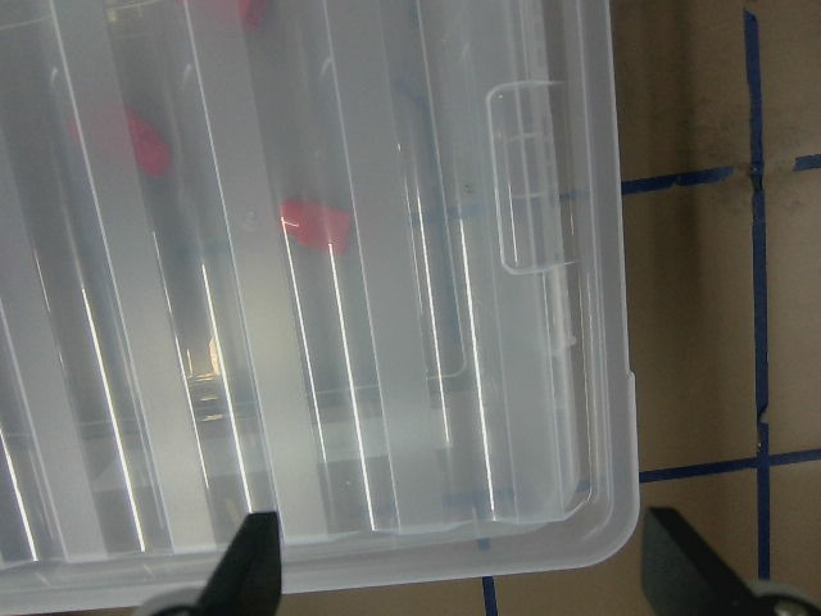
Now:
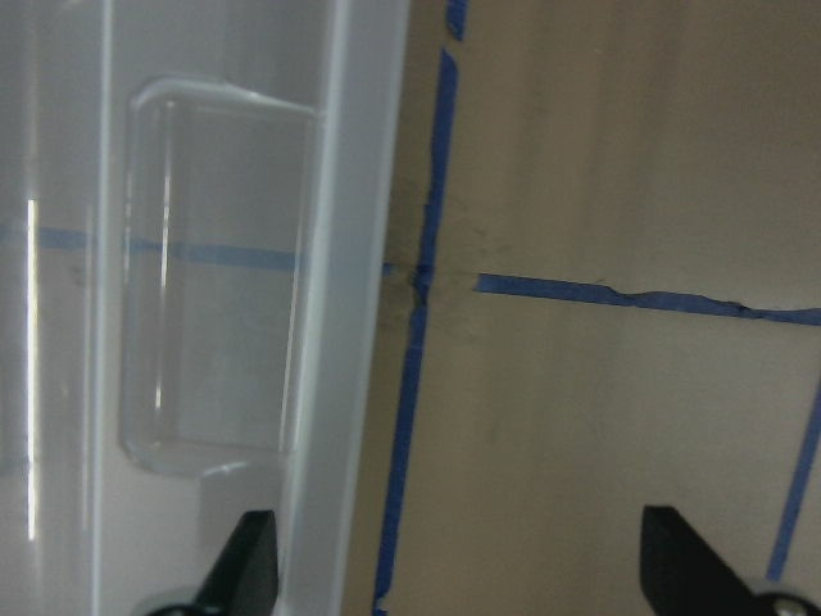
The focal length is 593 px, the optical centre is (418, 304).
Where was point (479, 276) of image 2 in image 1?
[795, 160]
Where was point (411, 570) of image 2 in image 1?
[781, 387]
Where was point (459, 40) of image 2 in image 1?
[754, 0]
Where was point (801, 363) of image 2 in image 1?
out of view
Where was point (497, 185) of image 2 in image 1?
[798, 92]
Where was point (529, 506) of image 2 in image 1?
out of view
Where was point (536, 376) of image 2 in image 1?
out of view
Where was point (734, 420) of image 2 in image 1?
out of view
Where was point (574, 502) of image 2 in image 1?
out of view
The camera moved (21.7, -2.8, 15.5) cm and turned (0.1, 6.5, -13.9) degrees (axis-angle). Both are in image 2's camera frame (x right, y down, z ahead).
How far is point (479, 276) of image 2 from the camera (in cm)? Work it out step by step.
Same point in image 1: (795, 160)
Lens distortion: small
Corrected for the turn = (795, 160) rotated by (-0.1, -6.5, 13.9) degrees = (728, 251)
Disparity in x = 728 - 479 = 249 px
Pixels from centre = 728 - 418 = 310 px
Depth = (focal length · move right - pixels from centre · move ahead) / disparity = (593 · 21.7 - 310 · 15.5) / 249 = (12868.1 - 4805) / 249 = 8063.1 / 249 = 32.4 cm
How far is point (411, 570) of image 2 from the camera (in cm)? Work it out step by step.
Same point in image 1: (781, 387)
Lens distortion: small
Corrected for the turn = (781, 387) rotated by (-0.1, -6.5, 13.9) degrees = (667, 455)
Disparity in x = 667 - 411 = 256 px
Pixels from centre = 667 - 418 = 249 px
Depth = (focal length · move right - pixels from centre · move ahead) / disparity = (593 · 21.7 - 249 · 15.5) / 256 = (12868.1 - 3859.5) / 256 = 9008.6 / 256 = 35.2 cm
